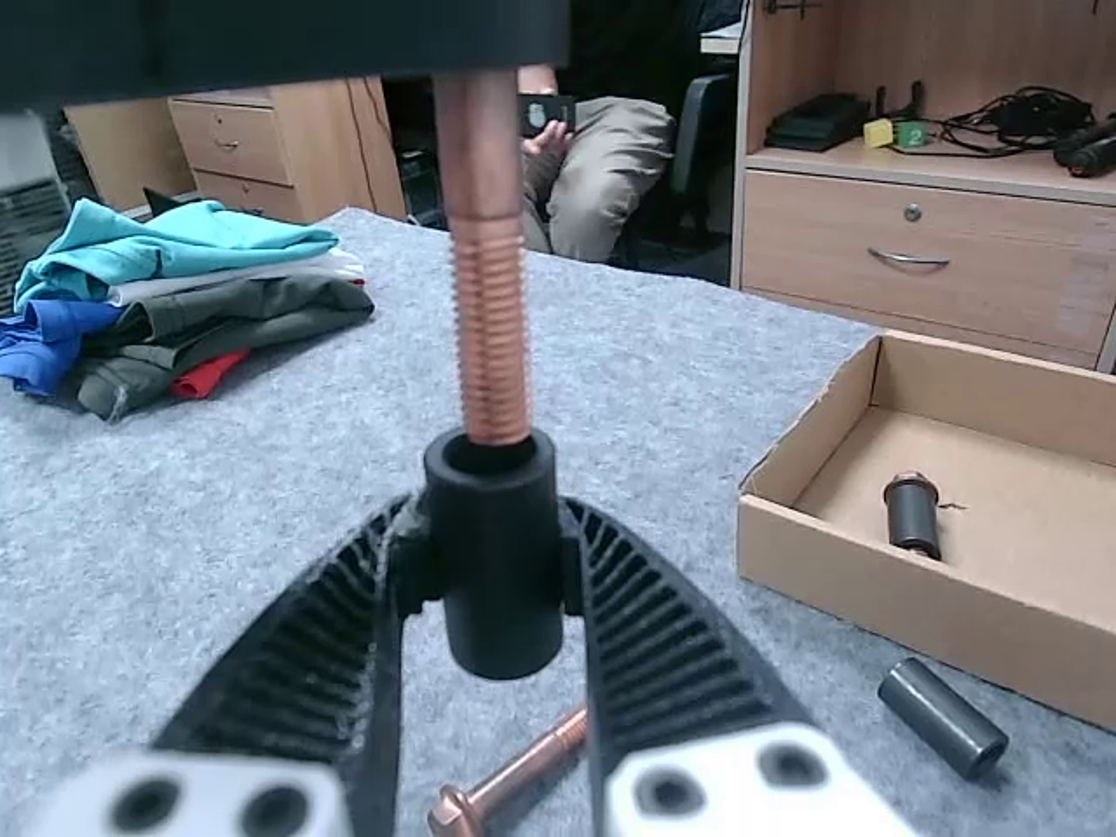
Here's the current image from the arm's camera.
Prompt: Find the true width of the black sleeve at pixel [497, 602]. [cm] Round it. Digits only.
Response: 2

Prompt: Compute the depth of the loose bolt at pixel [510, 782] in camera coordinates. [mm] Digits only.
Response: 241

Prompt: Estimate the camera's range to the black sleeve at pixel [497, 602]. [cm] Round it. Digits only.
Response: 12

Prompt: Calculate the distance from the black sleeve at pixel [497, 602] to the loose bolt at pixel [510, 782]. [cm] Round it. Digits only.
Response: 15

